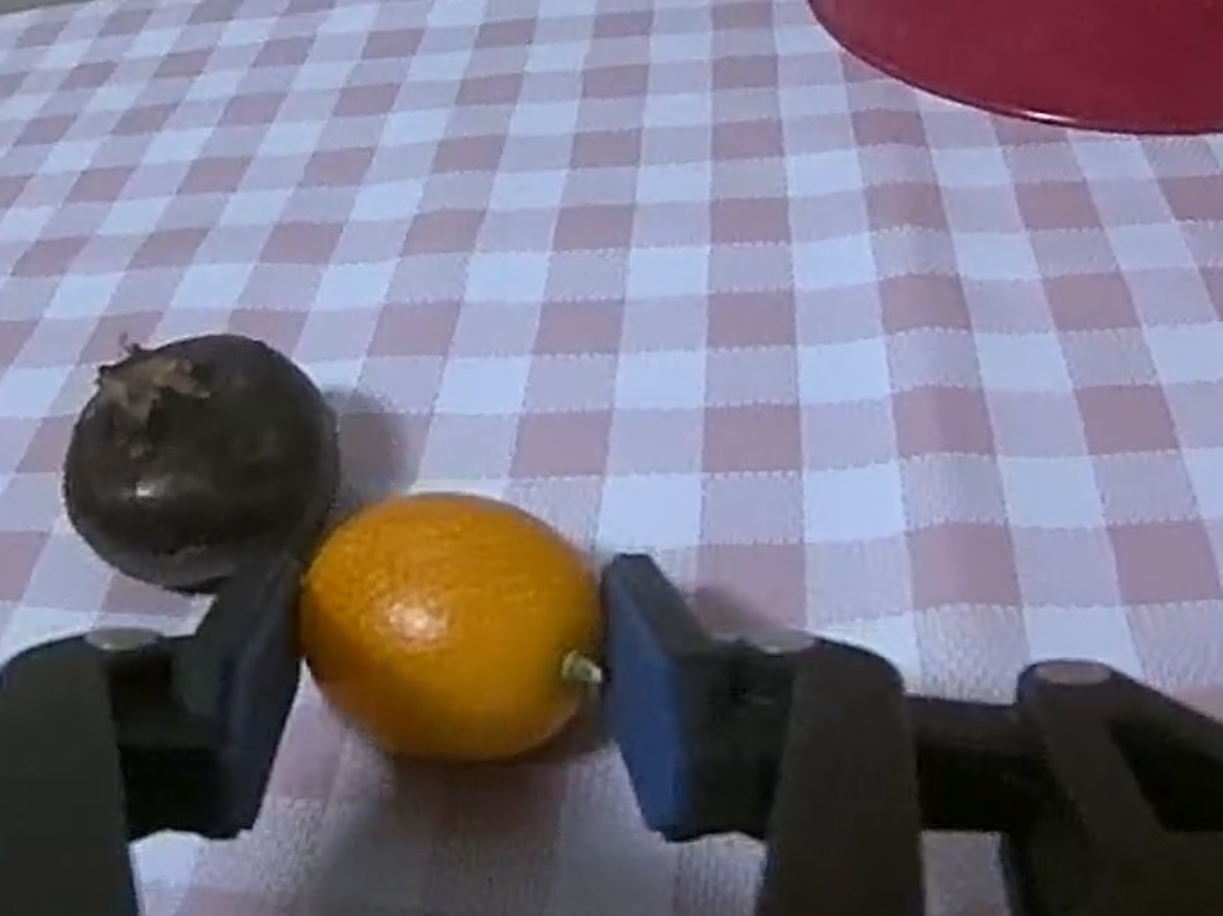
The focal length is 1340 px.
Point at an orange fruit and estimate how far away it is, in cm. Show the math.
Position in the image: (448, 616)
Opposite edges: (450, 494), (450, 758)
Apparent size = 758 − 494 = 264 px
Physical size ≈ 2.8 cm
Distance from the camera = focal length × physical size ÷ apparent size = 1340 × 2.8 ÷ 264 = 14.2 cm
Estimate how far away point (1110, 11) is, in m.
0.234
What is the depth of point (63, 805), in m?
0.073
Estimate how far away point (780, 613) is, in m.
0.171
